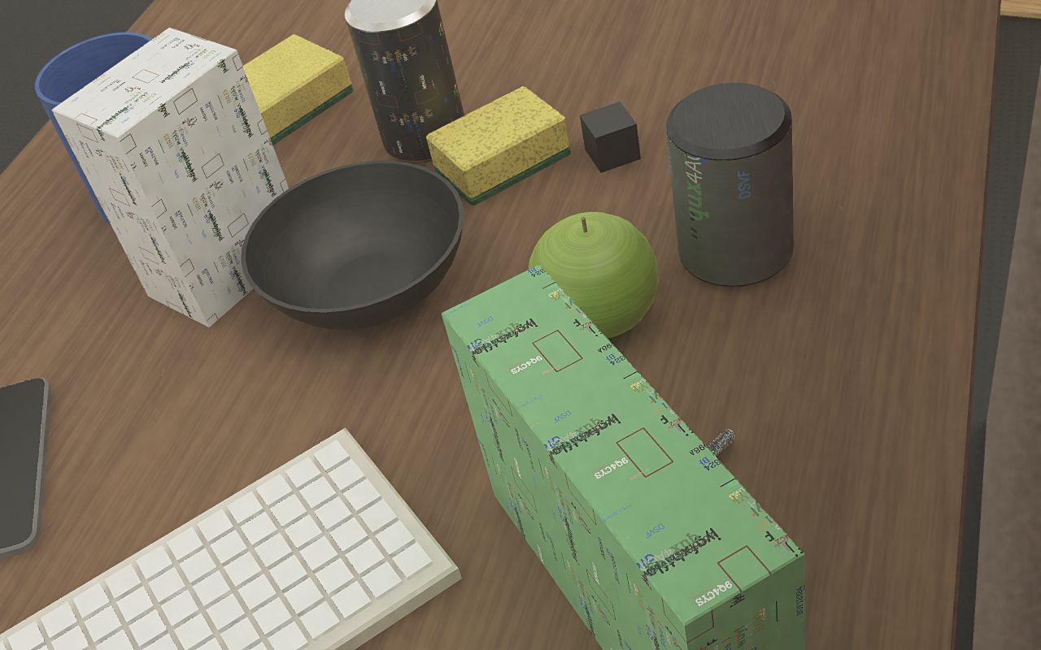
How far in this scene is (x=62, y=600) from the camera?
0.689m

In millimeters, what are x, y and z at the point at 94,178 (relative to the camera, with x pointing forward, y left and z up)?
(800, 273, 94)

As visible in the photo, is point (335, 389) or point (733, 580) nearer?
point (733, 580)

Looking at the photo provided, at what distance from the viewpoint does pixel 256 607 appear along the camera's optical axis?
0.662 meters

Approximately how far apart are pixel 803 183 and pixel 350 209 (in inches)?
12.37

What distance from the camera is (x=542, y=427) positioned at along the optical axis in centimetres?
54.2

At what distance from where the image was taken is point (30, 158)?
1.036 meters

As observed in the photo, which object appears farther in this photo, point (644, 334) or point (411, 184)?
point (411, 184)

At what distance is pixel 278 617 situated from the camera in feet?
2.145

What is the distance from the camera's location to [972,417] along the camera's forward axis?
6.083 ft

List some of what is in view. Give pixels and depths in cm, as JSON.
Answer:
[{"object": "can", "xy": [732, 183], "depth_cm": 73.0}, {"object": "cube", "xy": [610, 136], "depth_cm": 88.0}]

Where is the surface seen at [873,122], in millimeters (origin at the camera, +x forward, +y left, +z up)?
(889, -251, 145)

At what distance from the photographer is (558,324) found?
23.03 inches

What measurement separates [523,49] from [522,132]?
0.167 metres

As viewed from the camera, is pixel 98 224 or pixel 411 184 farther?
pixel 98 224

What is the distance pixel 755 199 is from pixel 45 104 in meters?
0.499

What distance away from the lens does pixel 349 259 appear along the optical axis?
870mm

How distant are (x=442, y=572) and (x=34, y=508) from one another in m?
0.266
